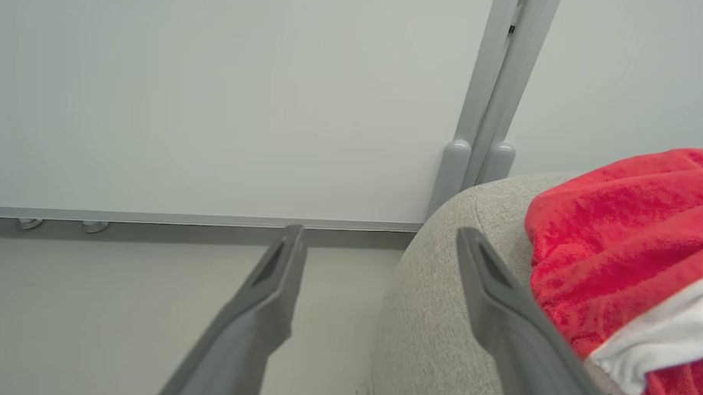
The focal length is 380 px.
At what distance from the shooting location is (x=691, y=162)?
6.49 inches

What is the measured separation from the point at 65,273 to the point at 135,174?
6.99 inches

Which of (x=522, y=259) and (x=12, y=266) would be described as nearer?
(x=522, y=259)

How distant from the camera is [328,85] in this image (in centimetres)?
44.2

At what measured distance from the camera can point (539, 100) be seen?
467 millimetres

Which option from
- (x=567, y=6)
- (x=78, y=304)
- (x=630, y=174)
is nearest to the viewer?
(x=630, y=174)

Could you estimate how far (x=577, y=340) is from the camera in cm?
13.5

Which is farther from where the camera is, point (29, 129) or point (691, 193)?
point (29, 129)

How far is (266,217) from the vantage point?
0.552m

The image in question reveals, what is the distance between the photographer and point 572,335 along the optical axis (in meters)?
0.135

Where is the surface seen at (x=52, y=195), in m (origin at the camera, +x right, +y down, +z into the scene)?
(-0.394, -0.003, 0.501)

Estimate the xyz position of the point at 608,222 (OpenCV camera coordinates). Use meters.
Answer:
(0.111, 0.011, 0.155)

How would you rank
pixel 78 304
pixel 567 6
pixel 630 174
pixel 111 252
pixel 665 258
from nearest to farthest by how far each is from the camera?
1. pixel 665 258
2. pixel 630 174
3. pixel 567 6
4. pixel 78 304
5. pixel 111 252

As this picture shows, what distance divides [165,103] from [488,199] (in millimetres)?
379

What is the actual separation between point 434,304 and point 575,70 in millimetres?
387

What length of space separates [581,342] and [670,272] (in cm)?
3.9

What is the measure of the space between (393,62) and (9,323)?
21.85 inches

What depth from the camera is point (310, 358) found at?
0.456 metres

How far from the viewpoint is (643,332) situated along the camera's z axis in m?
0.116

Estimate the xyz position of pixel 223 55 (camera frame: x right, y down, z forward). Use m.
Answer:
(-0.138, -0.154, 0.415)

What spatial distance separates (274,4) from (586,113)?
408mm

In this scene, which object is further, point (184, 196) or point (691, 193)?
point (184, 196)

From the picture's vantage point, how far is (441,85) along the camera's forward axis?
0.450m
